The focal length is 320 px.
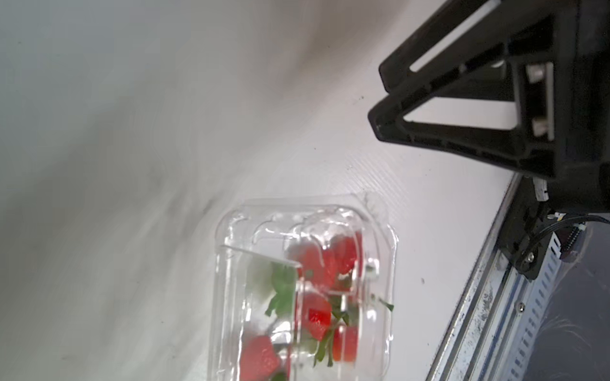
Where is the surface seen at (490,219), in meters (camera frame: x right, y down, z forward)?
(0.178, 0.026, 0.282)

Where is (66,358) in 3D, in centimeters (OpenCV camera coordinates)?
(-10.5, 7.1, 16.0)

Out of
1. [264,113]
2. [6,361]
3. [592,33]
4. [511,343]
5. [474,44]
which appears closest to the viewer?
[592,33]

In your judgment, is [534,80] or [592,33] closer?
[592,33]

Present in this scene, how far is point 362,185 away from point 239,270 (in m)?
0.097

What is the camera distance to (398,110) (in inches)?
5.26

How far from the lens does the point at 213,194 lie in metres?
0.187

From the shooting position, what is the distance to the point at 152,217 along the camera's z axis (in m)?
0.176

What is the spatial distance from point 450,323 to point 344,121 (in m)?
0.186

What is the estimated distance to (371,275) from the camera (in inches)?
8.86

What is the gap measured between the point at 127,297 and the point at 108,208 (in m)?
0.041

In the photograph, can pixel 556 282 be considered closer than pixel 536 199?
No

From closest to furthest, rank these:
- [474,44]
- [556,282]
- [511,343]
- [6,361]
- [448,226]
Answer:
[474,44] → [6,361] → [448,226] → [511,343] → [556,282]

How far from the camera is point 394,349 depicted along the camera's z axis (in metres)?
0.231

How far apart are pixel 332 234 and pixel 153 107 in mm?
119

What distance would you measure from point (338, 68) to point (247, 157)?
8.6 cm

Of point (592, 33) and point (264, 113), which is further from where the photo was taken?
point (264, 113)

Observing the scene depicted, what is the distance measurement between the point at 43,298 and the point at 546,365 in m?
0.435

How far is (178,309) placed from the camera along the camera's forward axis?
0.582ft

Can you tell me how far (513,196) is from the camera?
29.7cm

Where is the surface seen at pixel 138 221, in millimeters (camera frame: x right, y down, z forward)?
(-79, 15, 173)

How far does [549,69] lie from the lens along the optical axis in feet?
0.333

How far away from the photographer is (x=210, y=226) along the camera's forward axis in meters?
0.186
